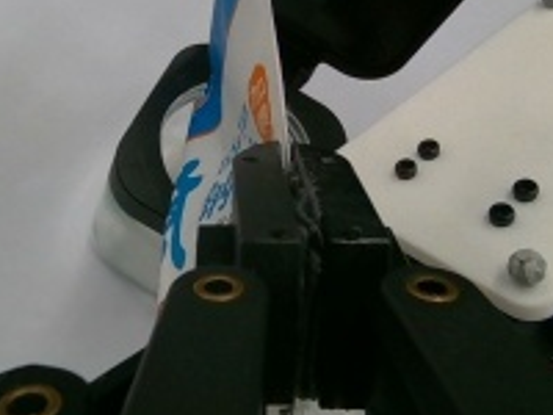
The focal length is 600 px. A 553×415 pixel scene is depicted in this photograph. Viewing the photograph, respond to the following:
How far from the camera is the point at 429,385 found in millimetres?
63

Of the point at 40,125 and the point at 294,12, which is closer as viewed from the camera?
the point at 294,12

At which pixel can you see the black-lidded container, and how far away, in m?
[153,150], 0.196 m

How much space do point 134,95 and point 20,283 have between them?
0.11m

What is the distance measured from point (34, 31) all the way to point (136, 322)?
6.00 inches

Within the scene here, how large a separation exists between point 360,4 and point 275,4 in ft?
0.10

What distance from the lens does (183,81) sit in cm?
21.0

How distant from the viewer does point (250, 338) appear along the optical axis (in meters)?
0.07

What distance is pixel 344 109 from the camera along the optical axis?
0.34m

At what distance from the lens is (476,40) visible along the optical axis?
404 millimetres

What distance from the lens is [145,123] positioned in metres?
0.20

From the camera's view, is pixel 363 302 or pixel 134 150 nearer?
pixel 363 302

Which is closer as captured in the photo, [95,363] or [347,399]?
[347,399]

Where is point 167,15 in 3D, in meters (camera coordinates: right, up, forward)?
(-0.060, 0.105, 0.319)

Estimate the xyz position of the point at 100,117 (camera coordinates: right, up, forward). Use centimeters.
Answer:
(-8.5, 4.3, 28.3)

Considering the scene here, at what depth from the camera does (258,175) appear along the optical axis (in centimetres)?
10.1

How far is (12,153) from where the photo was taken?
26.0cm

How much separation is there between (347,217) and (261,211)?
13 mm
